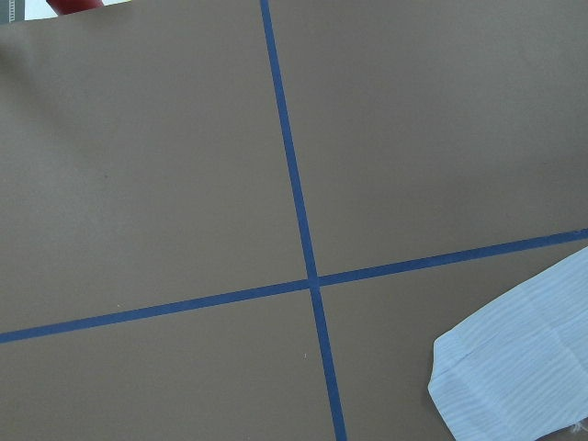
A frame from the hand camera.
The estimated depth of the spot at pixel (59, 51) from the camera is 536 mm.
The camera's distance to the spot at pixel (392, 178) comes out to 454 mm.
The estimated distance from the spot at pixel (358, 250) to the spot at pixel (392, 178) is 86 mm.
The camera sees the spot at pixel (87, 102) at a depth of 512 mm.
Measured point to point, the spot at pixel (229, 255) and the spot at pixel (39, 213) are 224 mm apart.
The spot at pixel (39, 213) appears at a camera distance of 477 mm.
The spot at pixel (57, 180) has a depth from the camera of 486 mm.
